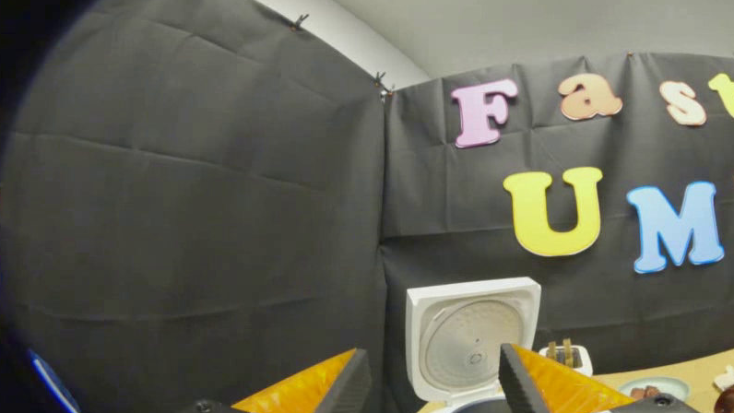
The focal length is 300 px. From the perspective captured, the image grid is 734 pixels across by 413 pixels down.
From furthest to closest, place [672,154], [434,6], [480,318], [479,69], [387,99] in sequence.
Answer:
[434,6] → [387,99] → [479,69] → [672,154] → [480,318]

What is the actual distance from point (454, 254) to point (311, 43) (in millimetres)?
1177

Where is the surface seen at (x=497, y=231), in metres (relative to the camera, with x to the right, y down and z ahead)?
(0.445, 0.098, 0.933)

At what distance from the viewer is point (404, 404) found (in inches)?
38.27

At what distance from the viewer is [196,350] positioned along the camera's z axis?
1.873ft

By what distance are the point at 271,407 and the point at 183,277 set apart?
68.5cm

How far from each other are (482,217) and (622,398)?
99.0 cm

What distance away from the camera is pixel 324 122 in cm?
112.7

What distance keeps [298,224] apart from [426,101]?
0.91 m

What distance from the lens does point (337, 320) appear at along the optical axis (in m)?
0.97

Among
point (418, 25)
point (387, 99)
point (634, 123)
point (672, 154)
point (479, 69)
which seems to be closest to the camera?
point (672, 154)

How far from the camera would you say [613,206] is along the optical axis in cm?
68.8

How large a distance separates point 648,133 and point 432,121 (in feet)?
3.04

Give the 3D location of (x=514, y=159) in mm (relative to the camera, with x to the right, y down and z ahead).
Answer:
(535, -203, 970)

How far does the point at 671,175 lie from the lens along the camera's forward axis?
550 mm

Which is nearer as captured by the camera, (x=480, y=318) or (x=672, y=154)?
(x=480, y=318)

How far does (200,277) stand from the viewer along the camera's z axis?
645 millimetres

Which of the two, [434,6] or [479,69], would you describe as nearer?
[479,69]

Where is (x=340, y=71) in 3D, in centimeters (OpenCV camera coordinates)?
(-15.5, -72.3, 126.7)

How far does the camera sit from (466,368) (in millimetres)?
450

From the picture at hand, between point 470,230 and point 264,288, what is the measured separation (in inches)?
28.62

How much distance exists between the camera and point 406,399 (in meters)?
0.97

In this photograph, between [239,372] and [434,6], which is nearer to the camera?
[239,372]
